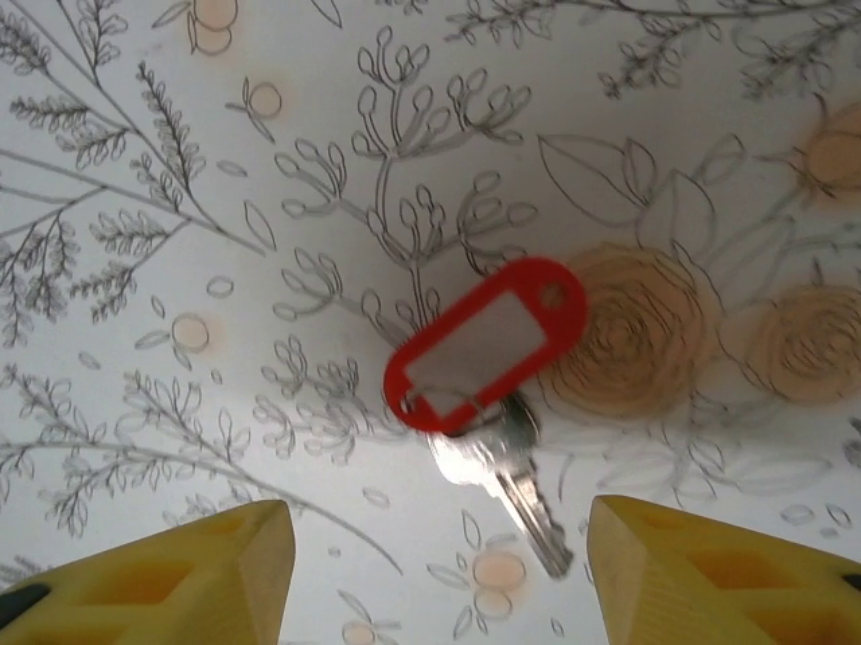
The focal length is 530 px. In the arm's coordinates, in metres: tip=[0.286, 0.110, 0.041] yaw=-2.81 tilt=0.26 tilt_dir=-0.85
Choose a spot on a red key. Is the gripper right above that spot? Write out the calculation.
Red key: pixel (482, 347)
Where the gripper would land: (451, 449)
Offset right in the picture: about 0.007 m
Offset up in the picture: about 0.025 m
Picture right, in the arm's axes = (cos(yaw), sin(yaw)) = (cos(-2.81), sin(-2.81)) = (-0.946, -0.326)
Picture up, in the arm's axes = (-sin(yaw), cos(yaw)) = (0.326, -0.946)
Move = offset right * picture right + offset up * picture up = 0.007 * (-0.946, -0.326) + 0.025 * (0.326, -0.946) = (0.002, -0.026) m
Goal = tip + move = (0.286, 0.110) + (0.002, -0.026) = (0.288, 0.084) m
Distance to move = sqrt(0.002^2 + (-0.026)^2) = 0.026 m
Lined up (within 0.02 m)? 0.026 >= 0.02, so no
